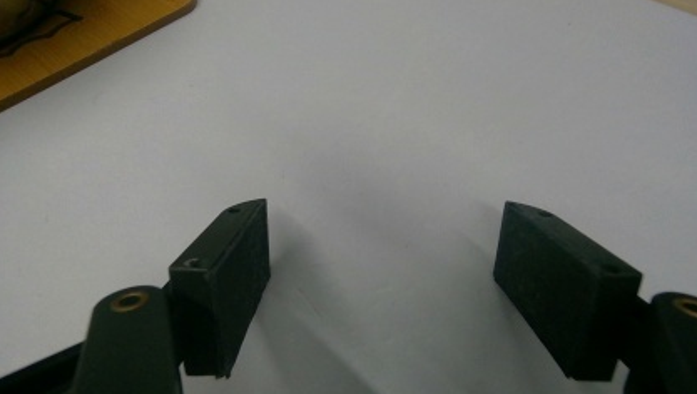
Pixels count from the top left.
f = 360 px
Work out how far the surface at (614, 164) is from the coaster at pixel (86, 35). 21.3 centimetres
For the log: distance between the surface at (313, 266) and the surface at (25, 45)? 15.3 centimetres
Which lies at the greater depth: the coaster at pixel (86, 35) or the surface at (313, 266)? the coaster at pixel (86, 35)
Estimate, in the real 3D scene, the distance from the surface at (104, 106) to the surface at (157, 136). 2.9 centimetres
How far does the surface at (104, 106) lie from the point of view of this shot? 13.7 centimetres
